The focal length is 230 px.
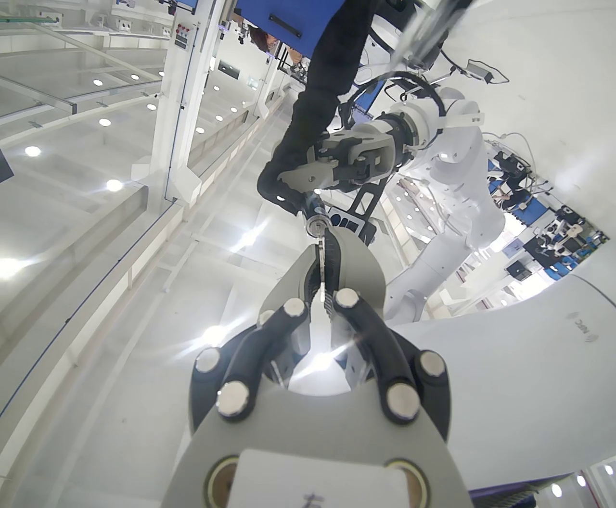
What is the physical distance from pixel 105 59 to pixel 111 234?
4.006 meters

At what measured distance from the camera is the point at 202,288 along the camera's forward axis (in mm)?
3643

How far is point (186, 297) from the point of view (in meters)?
3.495

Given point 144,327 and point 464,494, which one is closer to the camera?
point 464,494

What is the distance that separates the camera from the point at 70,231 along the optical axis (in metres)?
2.913

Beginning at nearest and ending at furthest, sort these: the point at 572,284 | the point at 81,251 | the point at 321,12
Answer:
1. the point at 572,284
2. the point at 321,12
3. the point at 81,251

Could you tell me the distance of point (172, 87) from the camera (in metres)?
3.769

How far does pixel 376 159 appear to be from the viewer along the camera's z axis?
216 mm

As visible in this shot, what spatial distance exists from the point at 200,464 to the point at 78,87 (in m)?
6.530

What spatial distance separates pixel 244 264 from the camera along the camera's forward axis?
411.3 centimetres

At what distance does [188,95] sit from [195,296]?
3408mm

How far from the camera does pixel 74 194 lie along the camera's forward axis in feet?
10.498

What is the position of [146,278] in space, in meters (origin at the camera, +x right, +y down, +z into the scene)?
(-2.580, 0.512, 3.466)

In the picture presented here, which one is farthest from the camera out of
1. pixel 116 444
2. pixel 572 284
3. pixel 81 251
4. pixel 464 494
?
pixel 81 251

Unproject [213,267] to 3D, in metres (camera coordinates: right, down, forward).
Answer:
(-1.692, 0.376, 3.903)

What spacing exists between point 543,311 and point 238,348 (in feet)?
1.310

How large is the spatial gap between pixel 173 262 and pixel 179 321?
1.029 meters

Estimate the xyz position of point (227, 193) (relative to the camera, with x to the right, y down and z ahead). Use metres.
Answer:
(-1.849, -1.123, 4.964)

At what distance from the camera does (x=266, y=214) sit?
4.956 meters

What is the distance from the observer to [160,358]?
9.581 feet

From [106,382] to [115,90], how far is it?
16.522 feet

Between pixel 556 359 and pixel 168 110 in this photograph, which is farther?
pixel 168 110

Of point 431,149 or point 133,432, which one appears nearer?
point 431,149
